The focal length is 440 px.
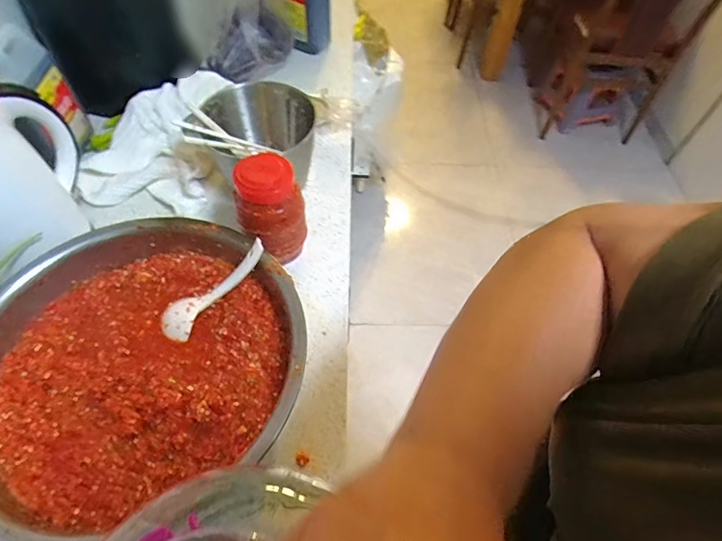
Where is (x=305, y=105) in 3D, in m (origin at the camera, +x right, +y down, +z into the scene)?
(-0.092, -0.275, 0.738)

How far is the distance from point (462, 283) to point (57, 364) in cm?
129.7

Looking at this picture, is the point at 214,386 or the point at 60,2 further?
the point at 60,2

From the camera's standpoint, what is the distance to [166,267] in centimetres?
60.5

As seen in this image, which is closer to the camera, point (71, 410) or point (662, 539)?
point (662, 539)

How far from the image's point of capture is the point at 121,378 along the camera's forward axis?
20.31 inches

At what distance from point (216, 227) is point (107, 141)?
0.395 meters

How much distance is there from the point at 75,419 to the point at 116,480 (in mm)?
86

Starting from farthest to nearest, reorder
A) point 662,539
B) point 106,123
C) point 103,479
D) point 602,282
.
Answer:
point 106,123 > point 103,479 > point 602,282 > point 662,539

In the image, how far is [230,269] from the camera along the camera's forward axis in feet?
1.971

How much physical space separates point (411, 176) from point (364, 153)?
258 millimetres

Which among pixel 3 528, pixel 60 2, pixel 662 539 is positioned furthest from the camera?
pixel 60 2

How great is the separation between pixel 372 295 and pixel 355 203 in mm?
437

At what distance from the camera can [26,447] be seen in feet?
1.535

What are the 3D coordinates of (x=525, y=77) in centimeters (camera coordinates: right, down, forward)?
(74.6, -87.5, 200.8)

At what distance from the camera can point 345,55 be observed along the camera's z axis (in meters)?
1.031

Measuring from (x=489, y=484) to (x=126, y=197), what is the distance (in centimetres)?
74.1

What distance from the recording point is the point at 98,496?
44.6 cm

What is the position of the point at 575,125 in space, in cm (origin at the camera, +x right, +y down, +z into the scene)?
(91.8, -61.8, 189.2)

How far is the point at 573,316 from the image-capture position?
10.54 inches

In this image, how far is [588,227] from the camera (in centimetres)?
29.9

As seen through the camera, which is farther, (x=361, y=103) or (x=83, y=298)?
(x=361, y=103)

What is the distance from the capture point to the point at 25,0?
2.342ft
